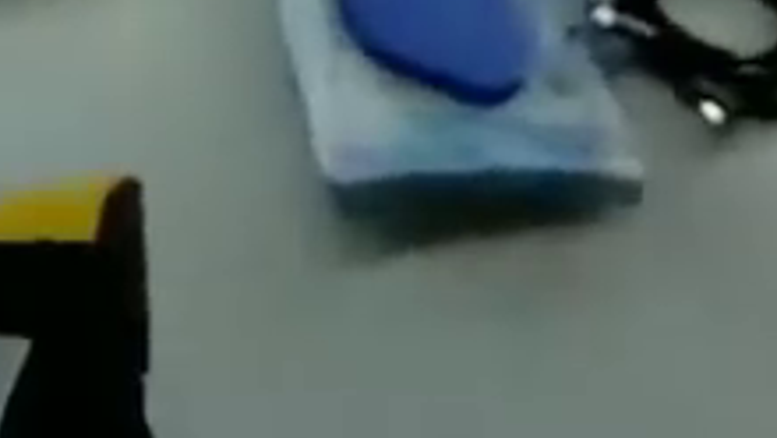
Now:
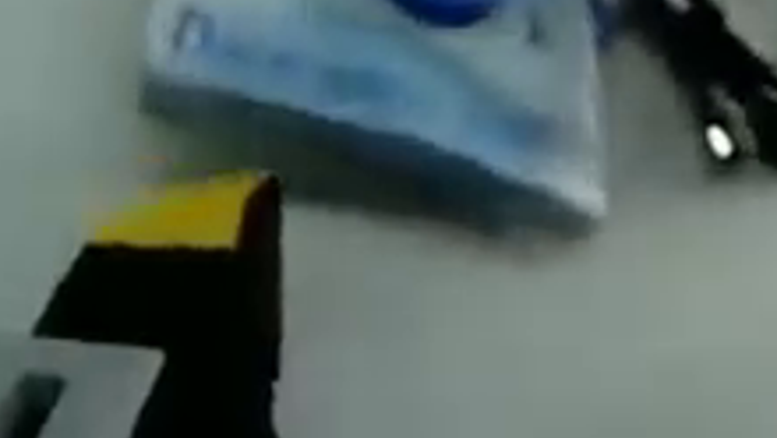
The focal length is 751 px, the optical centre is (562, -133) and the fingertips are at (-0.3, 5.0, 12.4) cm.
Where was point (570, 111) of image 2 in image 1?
[602, 125]
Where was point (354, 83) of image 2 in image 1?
[453, 149]
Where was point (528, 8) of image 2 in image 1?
[549, 72]
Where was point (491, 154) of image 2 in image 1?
[559, 162]
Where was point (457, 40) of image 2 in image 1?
[509, 108]
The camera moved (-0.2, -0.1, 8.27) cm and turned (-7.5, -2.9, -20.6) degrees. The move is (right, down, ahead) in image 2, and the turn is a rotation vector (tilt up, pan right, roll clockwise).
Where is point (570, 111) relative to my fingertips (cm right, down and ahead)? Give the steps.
Match in image 1: (602, 125)
Lens distortion: small
With the camera's turn undone = (602, 125) rotated by (7.5, 2.9, 20.6) degrees = (564, 26)
Disparity in y = 26 − 111 = -85 px
Pixels from centre = 26 − (-133) = 159 px
Depth = (focal length × move down − pixels from centre × move ahead) / disparity = (751 × (-0.1) − 159 × 8.27) / (-85) = (-75.1 − 1314.93) / (-85) = -1390.03 / (-85) = 16.4 cm
Right of the camera ≈ 0.2 cm
Down from the camera ≈ 5.5 cm
From the fingertips = (right, down, depth) − fingertips = (0.2, 5.5, 16.4) − (-0.3, 5.0, 12.4) = (0.5, 0.5, 4.0) cm
Would closing now pinch that exact spot? no
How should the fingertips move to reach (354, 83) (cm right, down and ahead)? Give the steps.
Match in image 1: (453, 149)
Lens distortion: noticeable, but triangulation still works here
With the camera's turn undone = (453, 149) rotated by (7.5, 2.9, 20.6) degrees = (423, -5)
Disparity in y = -5 − 83 = -88 px
Pixels from centre = -5 − (-133) = 128 px
Depth = (focal length × move down − pixels from centre × move ahead) / disparity = (751 × (-0.1) − 128 × 8.27) / (-88) = (-75.1 − 1058.56) / (-88) = -1133.66 / (-88) = 12.9 cm
Right of the camera ≈ -3.8 cm
Down from the camera ≈ 3.9 cm
From the fingertips = (right, down, depth) − fingertips = (-3.8, 3.9, 12.9) − (-0.3, 5.0, 12.4) = (-3.5, -1.1, 0.5) cm
Would closing now pinch that exact spot? maybe
